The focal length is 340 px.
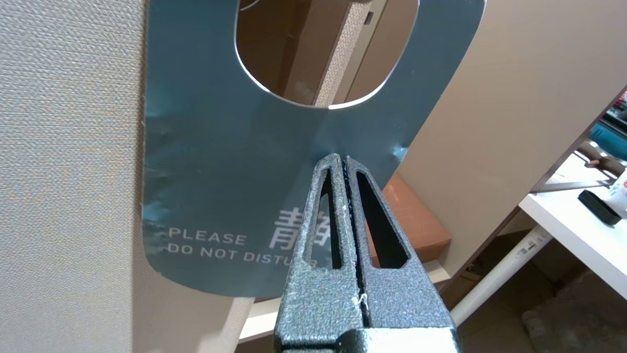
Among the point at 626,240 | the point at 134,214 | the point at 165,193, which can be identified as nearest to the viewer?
the point at 165,193

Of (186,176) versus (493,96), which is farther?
(493,96)

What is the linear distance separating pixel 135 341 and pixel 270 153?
0.806 feet

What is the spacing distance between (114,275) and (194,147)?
0.500 feet

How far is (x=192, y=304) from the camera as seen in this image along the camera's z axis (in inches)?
10.91

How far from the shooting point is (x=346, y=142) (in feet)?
0.400

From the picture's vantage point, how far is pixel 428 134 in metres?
0.923

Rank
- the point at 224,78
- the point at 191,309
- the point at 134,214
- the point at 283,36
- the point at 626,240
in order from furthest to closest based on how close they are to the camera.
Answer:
the point at 626,240, the point at 191,309, the point at 134,214, the point at 283,36, the point at 224,78

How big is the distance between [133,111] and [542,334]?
1.634 meters

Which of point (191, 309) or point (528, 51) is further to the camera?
point (528, 51)

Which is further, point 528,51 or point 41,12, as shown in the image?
point 528,51

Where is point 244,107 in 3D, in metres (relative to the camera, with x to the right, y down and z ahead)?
(-0.022, -0.022, 0.108)

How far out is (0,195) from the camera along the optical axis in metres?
0.151

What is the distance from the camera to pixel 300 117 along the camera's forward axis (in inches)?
4.49

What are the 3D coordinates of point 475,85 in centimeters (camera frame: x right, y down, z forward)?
(38.2, -21.5, 80.8)

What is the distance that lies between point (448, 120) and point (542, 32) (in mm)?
266

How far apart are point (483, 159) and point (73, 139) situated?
0.822m

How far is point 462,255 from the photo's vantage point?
2.807 ft

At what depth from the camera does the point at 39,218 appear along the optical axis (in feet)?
0.546

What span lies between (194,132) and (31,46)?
74mm

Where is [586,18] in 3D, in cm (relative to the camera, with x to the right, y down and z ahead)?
(49.5, -28.6, 62.2)

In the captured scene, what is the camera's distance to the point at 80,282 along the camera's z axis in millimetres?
205

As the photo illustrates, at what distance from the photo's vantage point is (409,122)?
4.66 inches
